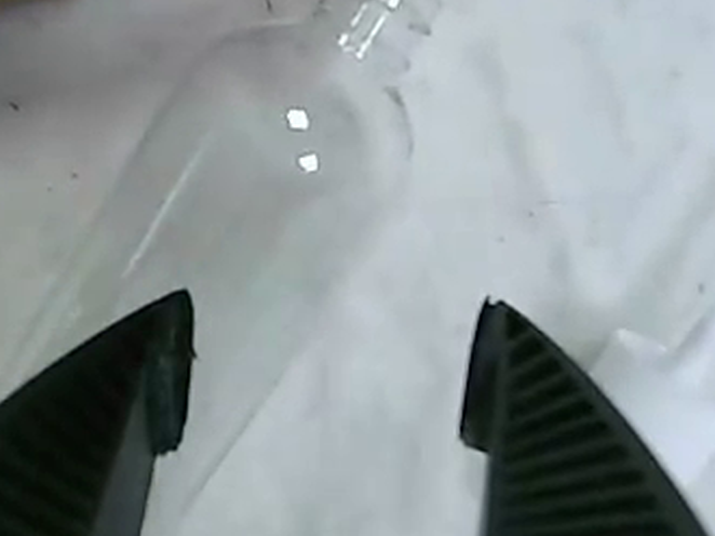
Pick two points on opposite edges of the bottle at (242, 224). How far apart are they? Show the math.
Real span: about 4.8 cm
Endpoints: (134, 153), (336, 287)
Span in the image = sqrt((336 - 134)^2 + (287 - 153)^2) = 242 px
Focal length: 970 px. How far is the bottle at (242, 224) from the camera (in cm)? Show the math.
Depth = focal length * real span / span in the image = 970 * 4.8 / 242 = 19.2 cm
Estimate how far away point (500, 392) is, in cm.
11.7
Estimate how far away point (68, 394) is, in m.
0.12
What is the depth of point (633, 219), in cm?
17.2
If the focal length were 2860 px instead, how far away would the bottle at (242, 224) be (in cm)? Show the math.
Depth = focal length * real span / span in the image = 2860 * 4.8 / 242 = 56.7 cm
